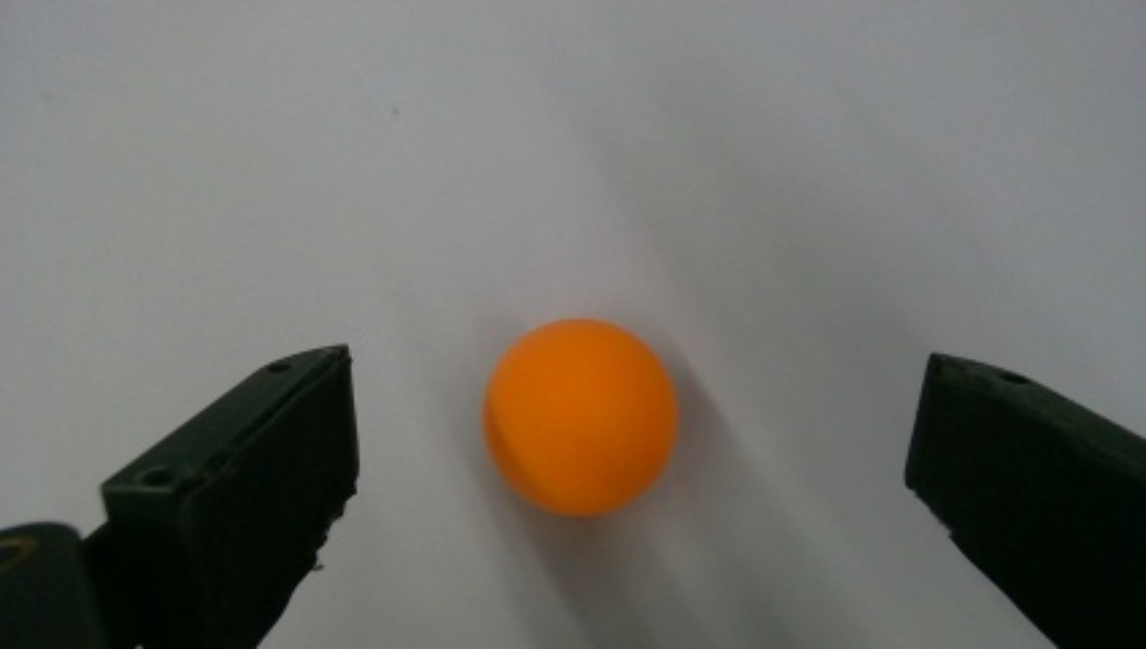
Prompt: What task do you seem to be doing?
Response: Reaching to grasp a ball

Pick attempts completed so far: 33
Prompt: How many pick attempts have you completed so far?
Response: I have completed 33 pick attempts so far.

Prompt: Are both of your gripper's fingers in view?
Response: Yes, a dark finger shows on each side of the picture.

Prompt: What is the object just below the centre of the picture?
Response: An orange ball

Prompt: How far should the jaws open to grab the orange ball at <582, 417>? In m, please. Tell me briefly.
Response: Looks like 0.038 meters.

